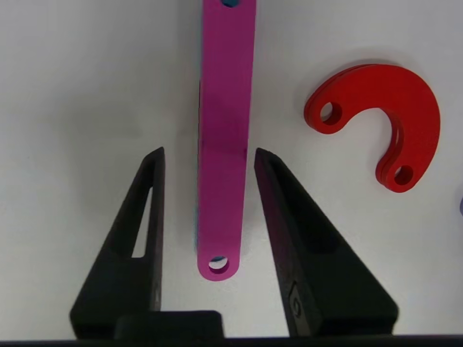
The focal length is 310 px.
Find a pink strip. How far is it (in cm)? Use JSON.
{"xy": [228, 22], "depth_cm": 11.3}
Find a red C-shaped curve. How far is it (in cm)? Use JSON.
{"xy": [372, 86], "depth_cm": 13.2}
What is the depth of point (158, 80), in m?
0.13
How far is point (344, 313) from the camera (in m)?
0.06
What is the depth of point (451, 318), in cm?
18.8
